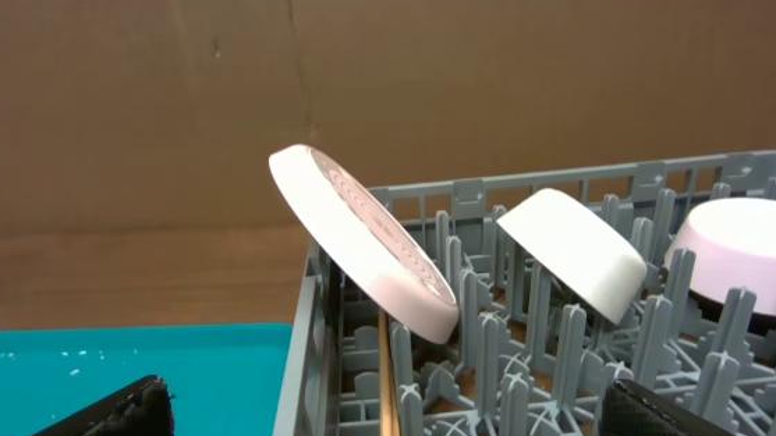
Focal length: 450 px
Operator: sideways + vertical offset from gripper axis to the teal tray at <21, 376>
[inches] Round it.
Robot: 12 inches to the left, then 8 inches down.
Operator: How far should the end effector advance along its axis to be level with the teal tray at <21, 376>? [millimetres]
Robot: 228 millimetres.
